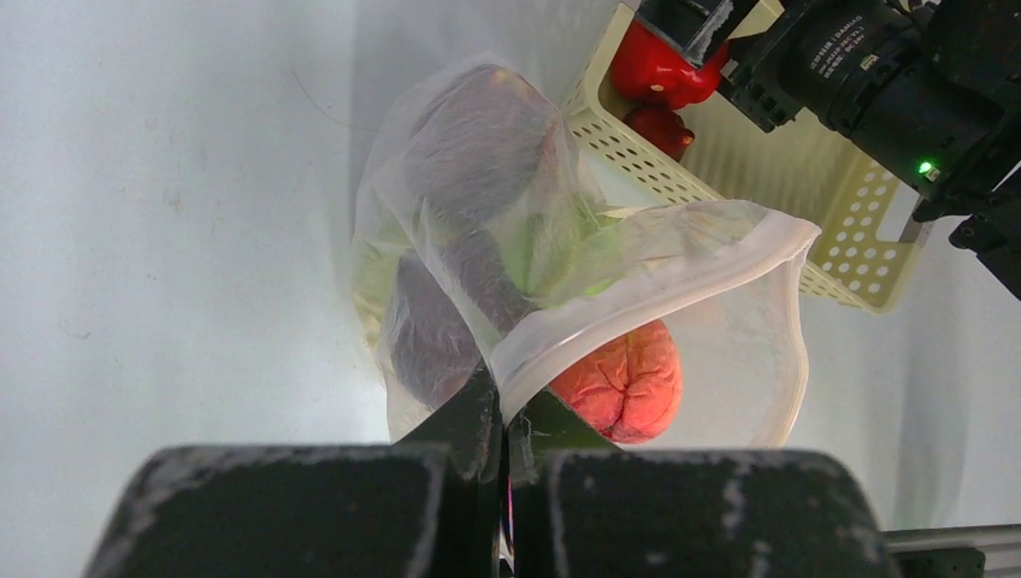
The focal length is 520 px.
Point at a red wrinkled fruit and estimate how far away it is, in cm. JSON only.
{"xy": [654, 121], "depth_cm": 36.2}
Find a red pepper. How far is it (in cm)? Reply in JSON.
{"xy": [654, 77], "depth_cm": 33.8}
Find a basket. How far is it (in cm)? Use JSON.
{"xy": [796, 169], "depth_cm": 45.2}
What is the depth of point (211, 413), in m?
0.327
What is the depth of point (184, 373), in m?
0.320
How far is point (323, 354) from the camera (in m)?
0.345
